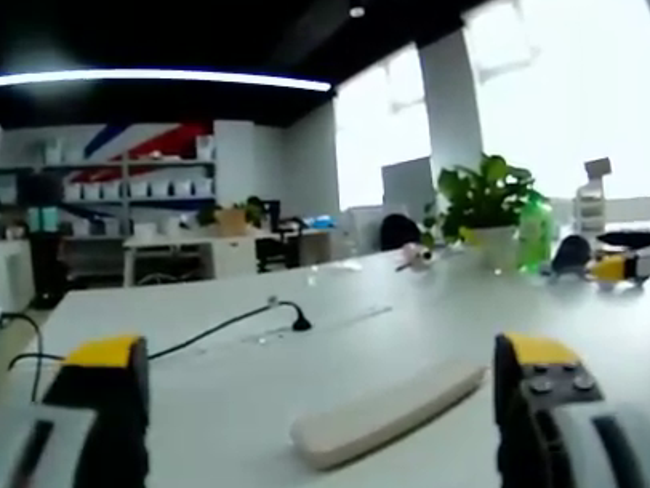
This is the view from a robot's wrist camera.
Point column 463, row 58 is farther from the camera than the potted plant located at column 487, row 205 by 1.6 m.
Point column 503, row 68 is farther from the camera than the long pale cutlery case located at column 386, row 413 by 2.0 m.
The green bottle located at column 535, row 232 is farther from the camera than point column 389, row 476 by 0.6 m.
